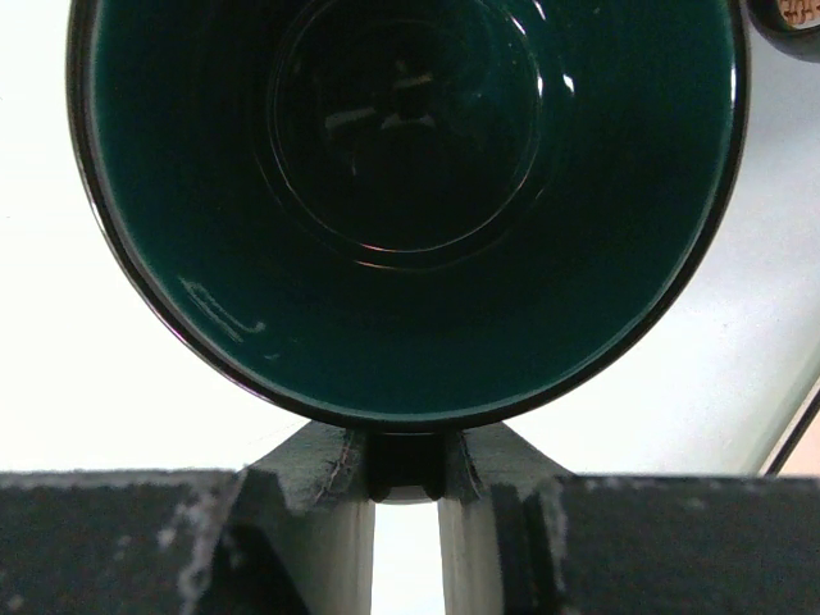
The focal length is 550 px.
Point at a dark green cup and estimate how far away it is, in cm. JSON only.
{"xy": [410, 182], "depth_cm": 15.0}
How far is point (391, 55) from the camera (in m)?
0.143
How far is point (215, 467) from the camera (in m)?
0.220
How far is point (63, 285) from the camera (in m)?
0.190
